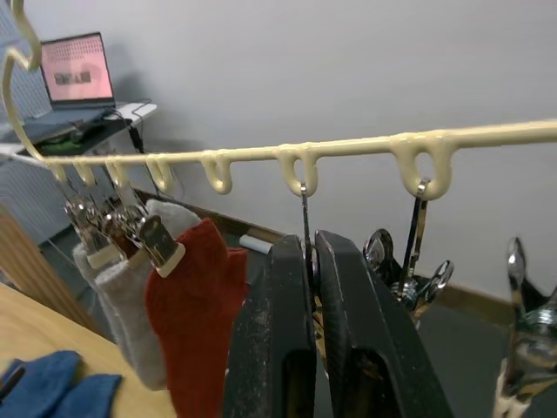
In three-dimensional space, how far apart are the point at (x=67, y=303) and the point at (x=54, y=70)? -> 1.098 meters
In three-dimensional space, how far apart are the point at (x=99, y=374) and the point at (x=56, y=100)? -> 1.286 meters
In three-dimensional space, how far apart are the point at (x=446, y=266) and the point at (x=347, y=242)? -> 0.086 meters
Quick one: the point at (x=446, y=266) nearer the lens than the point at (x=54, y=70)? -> yep
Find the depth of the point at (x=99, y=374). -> 0.337 meters
